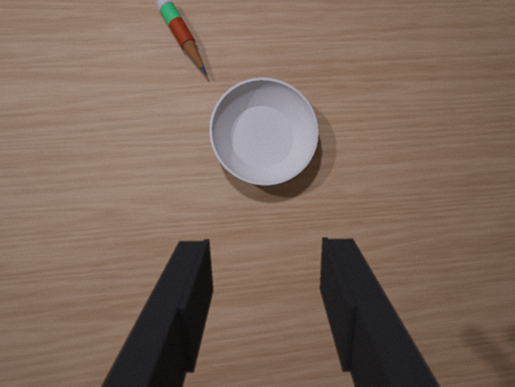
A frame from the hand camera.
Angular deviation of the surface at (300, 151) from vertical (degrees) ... 46
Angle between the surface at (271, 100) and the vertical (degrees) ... 51
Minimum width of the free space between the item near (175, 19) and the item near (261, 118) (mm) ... 41
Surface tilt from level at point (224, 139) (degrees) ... 40
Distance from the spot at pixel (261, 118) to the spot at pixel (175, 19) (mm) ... 147
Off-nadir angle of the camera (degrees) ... 7
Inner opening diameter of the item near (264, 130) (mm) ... 114
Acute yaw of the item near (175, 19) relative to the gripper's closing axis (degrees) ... 60
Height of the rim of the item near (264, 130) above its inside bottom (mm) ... 25
